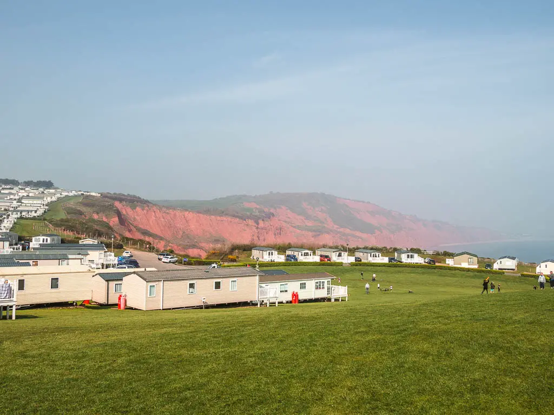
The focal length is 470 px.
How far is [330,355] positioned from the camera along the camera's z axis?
48.7 ft

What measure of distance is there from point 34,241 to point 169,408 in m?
70.2

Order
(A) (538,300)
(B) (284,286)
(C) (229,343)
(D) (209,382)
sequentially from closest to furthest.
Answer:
(D) (209,382) < (C) (229,343) < (A) (538,300) < (B) (284,286)

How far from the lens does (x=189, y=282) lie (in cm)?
3269

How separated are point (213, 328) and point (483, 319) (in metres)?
11.0

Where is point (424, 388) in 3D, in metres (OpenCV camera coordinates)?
(3.82, 4.70, 12.12)

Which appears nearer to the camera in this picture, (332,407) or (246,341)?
(332,407)

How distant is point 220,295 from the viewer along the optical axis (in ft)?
112

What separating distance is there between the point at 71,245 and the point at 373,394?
204 feet

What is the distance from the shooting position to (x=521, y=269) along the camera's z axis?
7856 cm

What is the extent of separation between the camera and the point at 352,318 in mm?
20578

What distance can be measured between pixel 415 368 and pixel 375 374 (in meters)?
1.30

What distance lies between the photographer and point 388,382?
1255 cm

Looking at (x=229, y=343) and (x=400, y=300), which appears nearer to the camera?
(x=229, y=343)

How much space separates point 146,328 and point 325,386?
388 inches

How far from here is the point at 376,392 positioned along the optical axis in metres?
12.0

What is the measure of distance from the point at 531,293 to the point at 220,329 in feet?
66.0

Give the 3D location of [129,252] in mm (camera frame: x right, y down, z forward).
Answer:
(-23603, 7233, 74875)

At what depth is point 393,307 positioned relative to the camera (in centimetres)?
2391

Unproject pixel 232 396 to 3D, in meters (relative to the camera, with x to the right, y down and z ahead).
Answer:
(-1.12, 4.75, 11.76)

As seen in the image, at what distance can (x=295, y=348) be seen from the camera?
15.6m

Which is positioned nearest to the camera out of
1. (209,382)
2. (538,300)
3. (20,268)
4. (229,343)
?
(209,382)

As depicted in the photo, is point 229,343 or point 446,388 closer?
point 446,388
